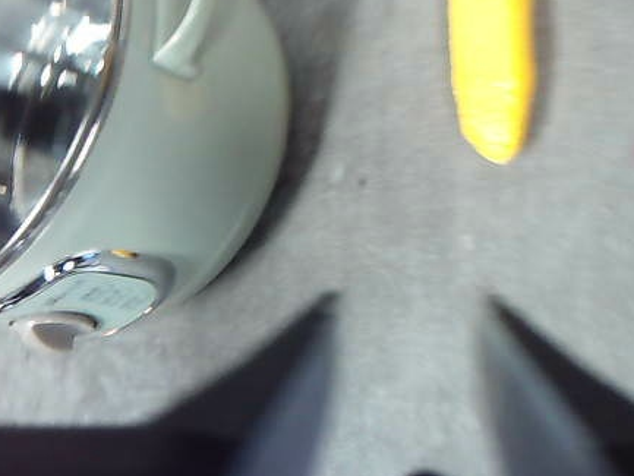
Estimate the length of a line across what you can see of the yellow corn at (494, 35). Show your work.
Actual size ≈ 4.2 cm
Edges: (450, 37), (532, 35)
Size in the image = √((532 − 450)² + (37 − 35)²) = 82 px
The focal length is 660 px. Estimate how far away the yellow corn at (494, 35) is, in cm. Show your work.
Distance from the camera = focal length × actual size ÷ size in the image = 660 × 4.2 ÷ 82 = 33.8 cm
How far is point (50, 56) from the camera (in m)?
0.425
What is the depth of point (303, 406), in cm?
10.2
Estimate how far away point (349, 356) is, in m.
0.363
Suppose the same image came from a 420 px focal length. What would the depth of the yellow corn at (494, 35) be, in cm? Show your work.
Distance from the camera = focal length × actual size ÷ size in the image = 420 × 4.2 ÷ 82 = 21.5 cm
